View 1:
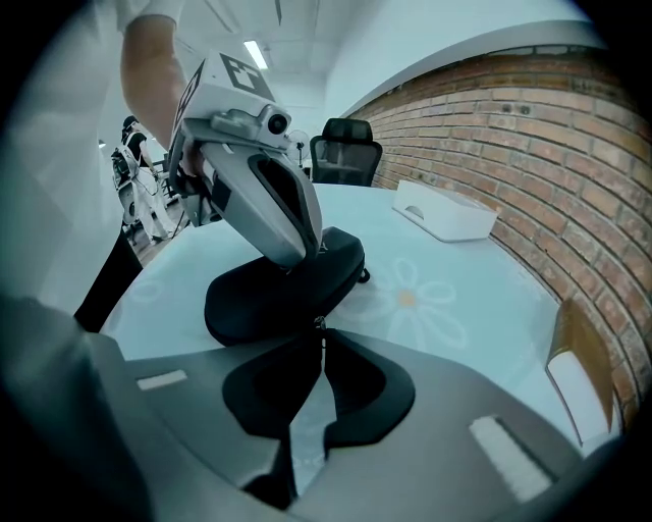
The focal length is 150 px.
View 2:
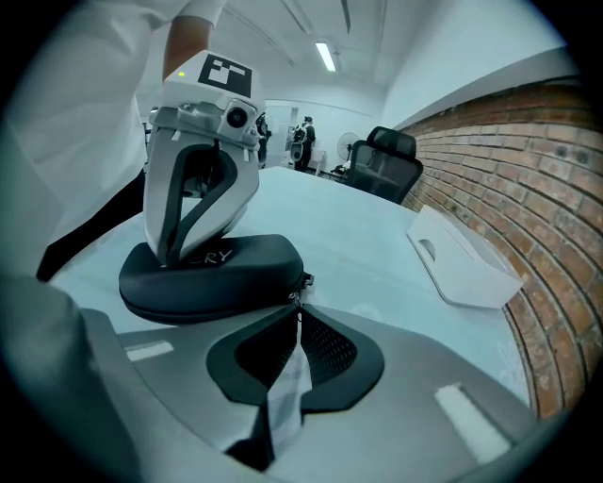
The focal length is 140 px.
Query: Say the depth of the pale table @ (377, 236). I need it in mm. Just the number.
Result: 262
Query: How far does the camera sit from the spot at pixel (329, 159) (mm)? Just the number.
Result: 3842
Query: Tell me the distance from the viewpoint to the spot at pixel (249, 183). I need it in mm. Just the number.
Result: 119
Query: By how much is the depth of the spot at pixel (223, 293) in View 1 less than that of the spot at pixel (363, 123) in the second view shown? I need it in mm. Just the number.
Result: 2985
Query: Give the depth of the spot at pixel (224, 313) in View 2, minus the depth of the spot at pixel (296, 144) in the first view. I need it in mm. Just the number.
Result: -3345
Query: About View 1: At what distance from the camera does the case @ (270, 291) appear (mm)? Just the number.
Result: 94
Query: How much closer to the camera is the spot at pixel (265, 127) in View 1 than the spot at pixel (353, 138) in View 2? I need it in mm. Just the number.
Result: 3226
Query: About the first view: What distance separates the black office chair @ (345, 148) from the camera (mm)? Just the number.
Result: 947
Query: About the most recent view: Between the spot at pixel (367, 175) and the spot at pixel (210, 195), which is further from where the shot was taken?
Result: spot at pixel (367, 175)
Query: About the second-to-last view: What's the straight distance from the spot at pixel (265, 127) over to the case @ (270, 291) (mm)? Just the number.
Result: 117
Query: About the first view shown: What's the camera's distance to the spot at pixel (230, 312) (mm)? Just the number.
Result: 86
